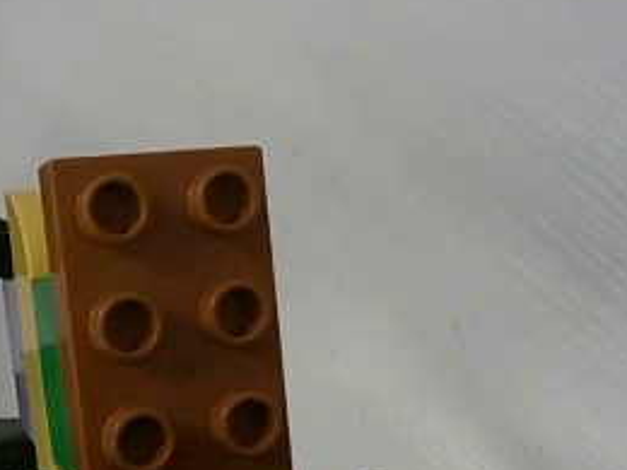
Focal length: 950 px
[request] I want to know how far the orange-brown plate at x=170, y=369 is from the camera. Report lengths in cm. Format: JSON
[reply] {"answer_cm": 13.1}
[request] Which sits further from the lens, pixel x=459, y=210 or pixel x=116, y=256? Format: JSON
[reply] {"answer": "pixel x=459, y=210"}
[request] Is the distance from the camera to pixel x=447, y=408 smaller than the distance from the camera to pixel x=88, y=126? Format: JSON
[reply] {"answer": true}
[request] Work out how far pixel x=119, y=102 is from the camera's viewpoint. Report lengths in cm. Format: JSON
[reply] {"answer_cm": 48.6}
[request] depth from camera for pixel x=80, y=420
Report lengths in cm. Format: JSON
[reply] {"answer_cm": 12.7}
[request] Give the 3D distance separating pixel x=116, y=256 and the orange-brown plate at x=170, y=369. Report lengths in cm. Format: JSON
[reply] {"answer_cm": 1.7}
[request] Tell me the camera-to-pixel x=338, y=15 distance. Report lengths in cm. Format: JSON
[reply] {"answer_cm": 39.9}
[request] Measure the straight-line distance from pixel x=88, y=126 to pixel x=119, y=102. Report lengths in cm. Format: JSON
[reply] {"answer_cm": 2.7}
